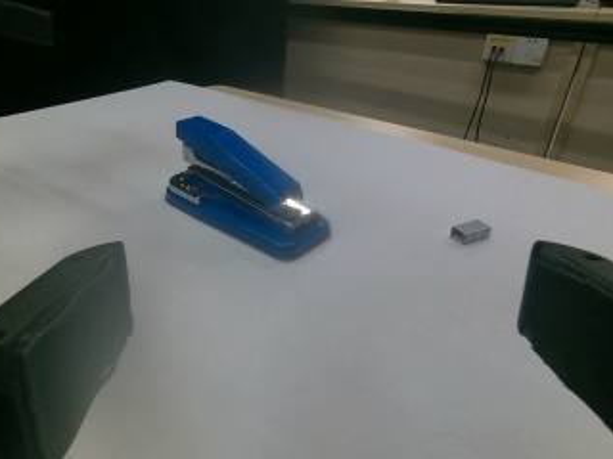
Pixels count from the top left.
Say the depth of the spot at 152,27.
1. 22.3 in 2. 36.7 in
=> 2
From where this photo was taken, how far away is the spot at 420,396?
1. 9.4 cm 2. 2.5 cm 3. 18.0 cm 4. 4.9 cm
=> 3
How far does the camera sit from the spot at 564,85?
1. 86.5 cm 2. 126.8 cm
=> 2
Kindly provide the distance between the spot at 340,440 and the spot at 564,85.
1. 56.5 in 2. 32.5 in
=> 1
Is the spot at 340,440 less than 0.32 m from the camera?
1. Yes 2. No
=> 1
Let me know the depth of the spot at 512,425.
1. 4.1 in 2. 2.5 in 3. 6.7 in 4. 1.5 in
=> 3
